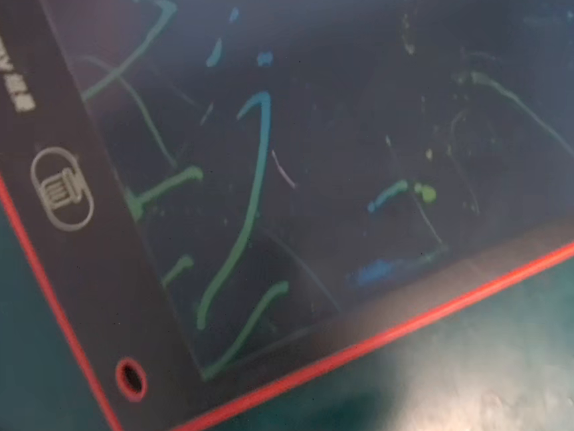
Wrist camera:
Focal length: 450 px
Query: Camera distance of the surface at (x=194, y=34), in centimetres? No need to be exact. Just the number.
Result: 13
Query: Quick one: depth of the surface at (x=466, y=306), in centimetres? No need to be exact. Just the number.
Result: 13
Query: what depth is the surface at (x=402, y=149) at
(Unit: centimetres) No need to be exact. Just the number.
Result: 13
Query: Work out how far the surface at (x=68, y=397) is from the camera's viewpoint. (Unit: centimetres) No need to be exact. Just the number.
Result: 13
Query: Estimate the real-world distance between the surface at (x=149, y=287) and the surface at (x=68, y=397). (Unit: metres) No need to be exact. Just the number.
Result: 0.04
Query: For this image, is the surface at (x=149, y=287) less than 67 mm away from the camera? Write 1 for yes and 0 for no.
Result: 0
